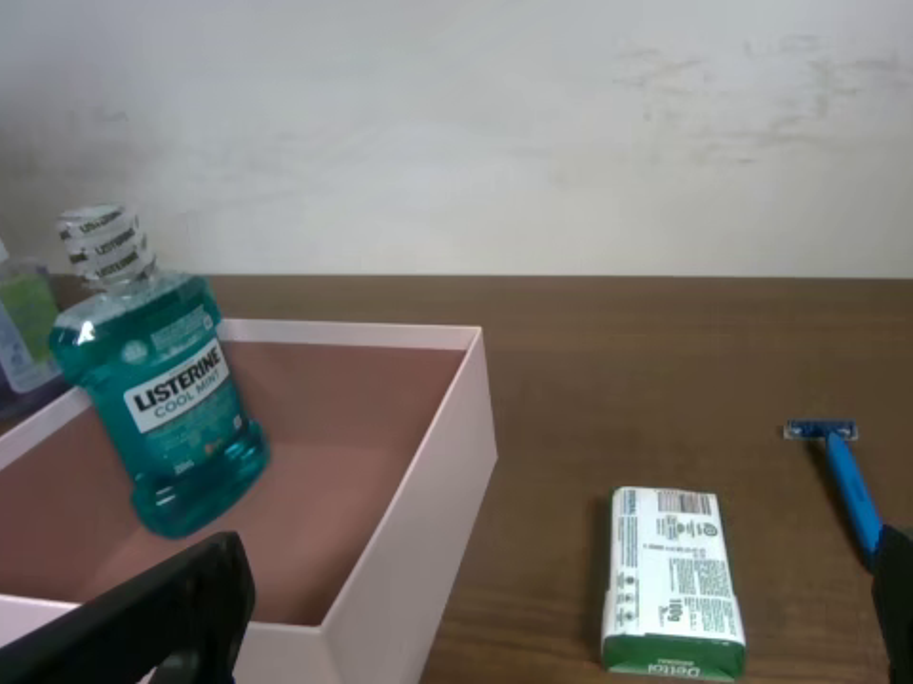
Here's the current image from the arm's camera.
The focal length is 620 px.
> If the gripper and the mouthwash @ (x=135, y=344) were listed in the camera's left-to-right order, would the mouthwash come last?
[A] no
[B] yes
A
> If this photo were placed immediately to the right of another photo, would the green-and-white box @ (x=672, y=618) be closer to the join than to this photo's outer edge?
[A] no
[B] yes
A
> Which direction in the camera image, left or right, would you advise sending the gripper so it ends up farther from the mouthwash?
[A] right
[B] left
A
